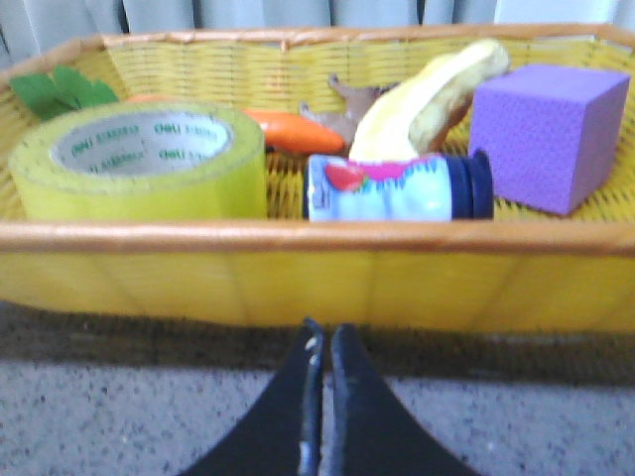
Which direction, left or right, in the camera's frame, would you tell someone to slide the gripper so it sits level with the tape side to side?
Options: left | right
left

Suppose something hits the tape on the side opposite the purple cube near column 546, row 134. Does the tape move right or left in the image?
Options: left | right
right

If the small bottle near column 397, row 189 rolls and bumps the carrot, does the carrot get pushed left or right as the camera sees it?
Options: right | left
left

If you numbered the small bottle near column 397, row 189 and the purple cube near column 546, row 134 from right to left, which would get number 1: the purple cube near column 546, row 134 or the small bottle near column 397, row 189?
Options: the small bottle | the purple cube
the purple cube

